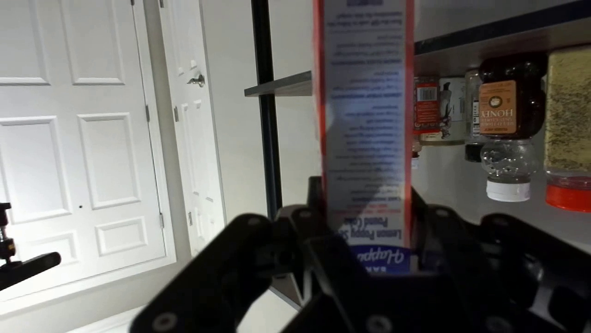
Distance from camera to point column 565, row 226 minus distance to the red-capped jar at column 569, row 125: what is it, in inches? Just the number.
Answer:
10.8
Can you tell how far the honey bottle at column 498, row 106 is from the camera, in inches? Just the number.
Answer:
13.2
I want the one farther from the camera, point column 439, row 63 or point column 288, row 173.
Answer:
point column 288, row 173
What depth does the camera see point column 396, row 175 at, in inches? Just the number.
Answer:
5.4
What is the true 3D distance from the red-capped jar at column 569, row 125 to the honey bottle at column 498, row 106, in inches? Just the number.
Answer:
2.3
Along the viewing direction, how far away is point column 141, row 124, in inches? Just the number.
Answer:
89.8
